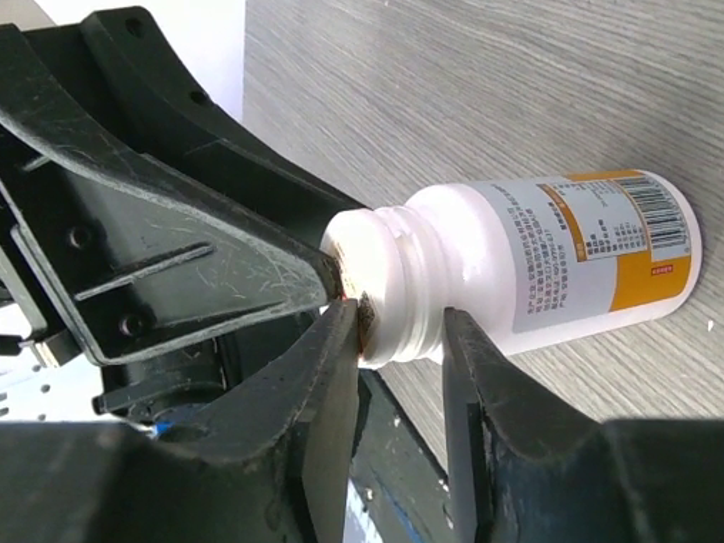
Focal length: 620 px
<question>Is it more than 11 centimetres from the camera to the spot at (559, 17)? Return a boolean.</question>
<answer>true</answer>
